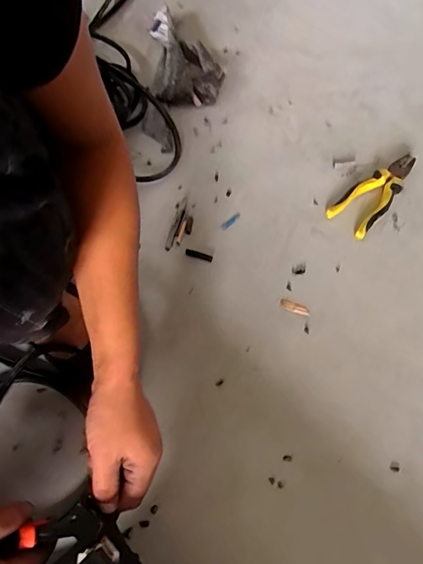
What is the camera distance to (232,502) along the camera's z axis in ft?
1.55

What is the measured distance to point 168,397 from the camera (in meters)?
0.53

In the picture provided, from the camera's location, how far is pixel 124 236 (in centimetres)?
37.6

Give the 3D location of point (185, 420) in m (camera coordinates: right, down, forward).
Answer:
(-0.032, 0.171, 0.515)

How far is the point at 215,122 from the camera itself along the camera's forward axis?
0.77 m

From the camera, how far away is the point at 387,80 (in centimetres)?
82.9

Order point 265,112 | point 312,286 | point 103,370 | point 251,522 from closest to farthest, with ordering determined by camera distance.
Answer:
1. point 103,370
2. point 251,522
3. point 312,286
4. point 265,112

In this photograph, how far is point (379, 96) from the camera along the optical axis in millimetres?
825

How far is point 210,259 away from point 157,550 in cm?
38.0

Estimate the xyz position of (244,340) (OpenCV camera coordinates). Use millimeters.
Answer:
(45, 79, 571)

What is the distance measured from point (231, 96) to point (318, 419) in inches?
23.36

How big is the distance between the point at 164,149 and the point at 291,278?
0.30m

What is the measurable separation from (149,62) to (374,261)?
0.54 meters

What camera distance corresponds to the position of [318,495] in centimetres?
47.7

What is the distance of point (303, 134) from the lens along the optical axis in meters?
0.75

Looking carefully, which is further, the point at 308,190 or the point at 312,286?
the point at 308,190

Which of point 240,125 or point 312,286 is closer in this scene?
point 312,286

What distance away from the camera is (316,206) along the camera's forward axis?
2.261 ft

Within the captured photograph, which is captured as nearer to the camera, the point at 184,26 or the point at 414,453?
the point at 414,453

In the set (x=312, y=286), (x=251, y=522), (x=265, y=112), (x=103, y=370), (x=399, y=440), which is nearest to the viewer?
(x=103, y=370)

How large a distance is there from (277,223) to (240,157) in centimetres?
14.3

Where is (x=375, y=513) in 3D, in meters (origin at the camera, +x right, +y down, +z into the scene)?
(0.189, 0.266, 0.466)

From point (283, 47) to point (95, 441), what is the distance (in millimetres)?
836
